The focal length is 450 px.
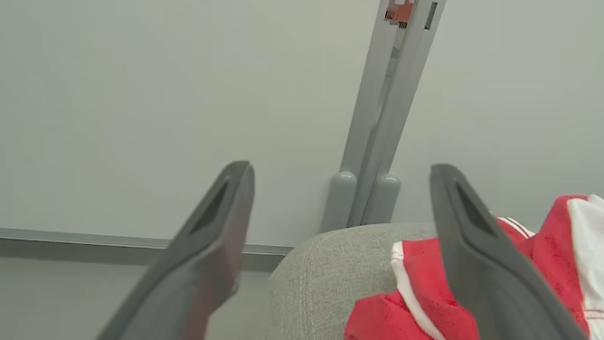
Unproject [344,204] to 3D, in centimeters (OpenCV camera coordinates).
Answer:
(6.8, 5.5, 70.4)

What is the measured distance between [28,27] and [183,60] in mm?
186

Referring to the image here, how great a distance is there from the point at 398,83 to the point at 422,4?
0.11m

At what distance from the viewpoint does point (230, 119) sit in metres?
0.63

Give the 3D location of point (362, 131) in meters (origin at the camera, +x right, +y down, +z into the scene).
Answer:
(0.091, -0.059, 0.659)

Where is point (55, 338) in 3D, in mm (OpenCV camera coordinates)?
(-360, 247, 656)

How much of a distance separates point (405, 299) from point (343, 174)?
1.445 feet

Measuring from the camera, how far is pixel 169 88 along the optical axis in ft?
1.99

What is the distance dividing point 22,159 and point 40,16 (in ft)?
0.70

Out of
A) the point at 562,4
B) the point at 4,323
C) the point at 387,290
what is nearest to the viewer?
the point at 387,290

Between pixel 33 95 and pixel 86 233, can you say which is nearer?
pixel 33 95

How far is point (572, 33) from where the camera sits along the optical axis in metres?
0.59

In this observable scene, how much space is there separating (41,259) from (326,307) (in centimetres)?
65.0

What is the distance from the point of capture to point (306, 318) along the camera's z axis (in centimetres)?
32.8

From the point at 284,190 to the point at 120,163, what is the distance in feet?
0.80

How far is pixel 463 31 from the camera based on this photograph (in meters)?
0.58

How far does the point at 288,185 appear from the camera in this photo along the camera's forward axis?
697 millimetres

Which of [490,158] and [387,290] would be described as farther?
[490,158]

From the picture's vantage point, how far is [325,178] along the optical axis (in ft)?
2.28

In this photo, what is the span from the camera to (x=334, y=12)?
56.6 cm

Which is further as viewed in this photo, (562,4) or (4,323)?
(4,323)

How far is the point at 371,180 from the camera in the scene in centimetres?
70.2

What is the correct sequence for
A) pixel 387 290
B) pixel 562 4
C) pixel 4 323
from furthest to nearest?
pixel 4 323 > pixel 562 4 > pixel 387 290
